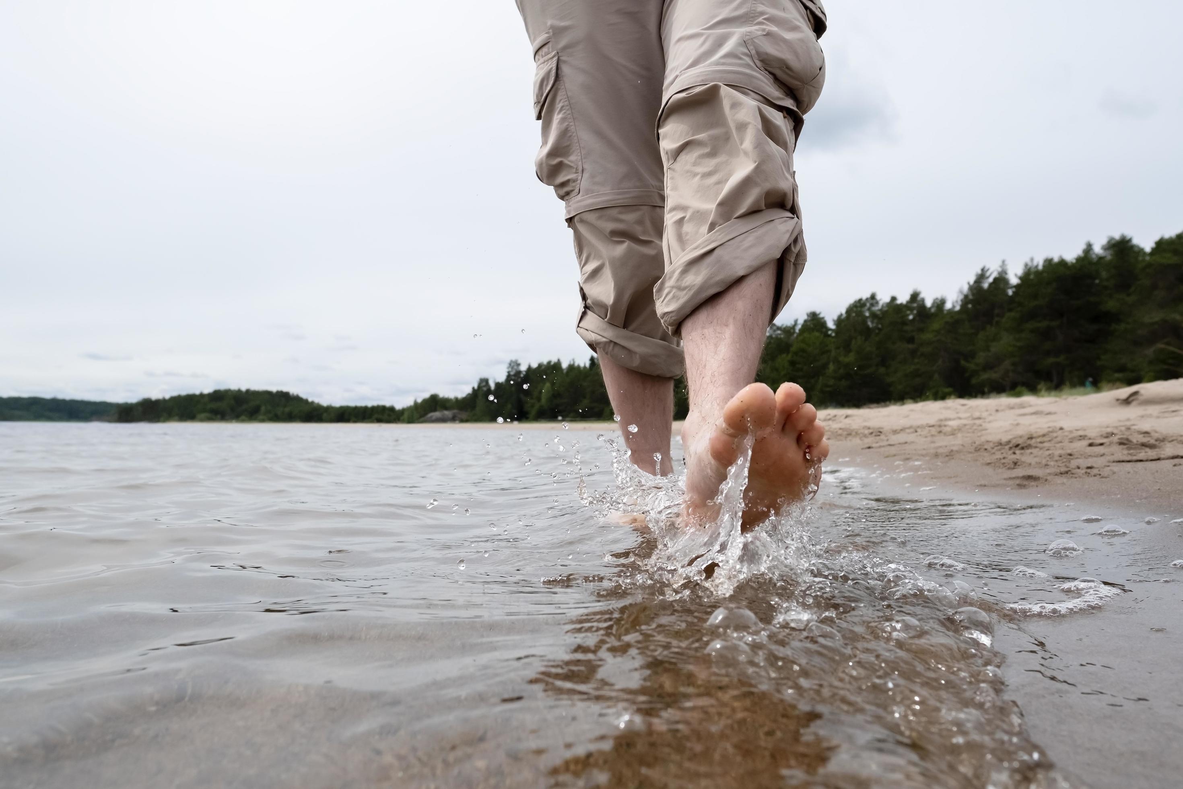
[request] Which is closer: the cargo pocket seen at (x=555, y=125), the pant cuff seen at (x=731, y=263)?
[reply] The pant cuff.
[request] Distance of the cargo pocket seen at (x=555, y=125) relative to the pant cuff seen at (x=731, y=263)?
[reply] Looks like 457 mm.
